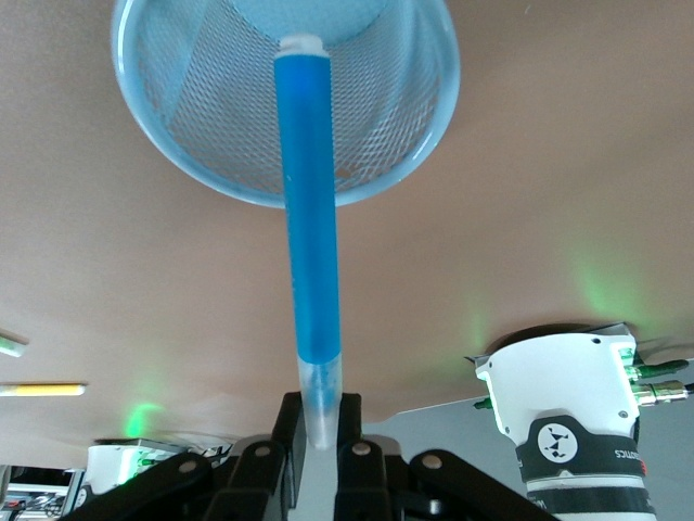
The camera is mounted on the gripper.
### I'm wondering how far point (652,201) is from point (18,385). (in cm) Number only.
83.6

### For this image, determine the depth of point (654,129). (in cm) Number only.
24.1

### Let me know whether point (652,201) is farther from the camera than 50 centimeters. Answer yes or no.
No

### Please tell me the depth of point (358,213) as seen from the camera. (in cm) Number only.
30.4

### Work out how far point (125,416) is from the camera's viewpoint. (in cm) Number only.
82.0

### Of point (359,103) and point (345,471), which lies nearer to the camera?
point (345,471)

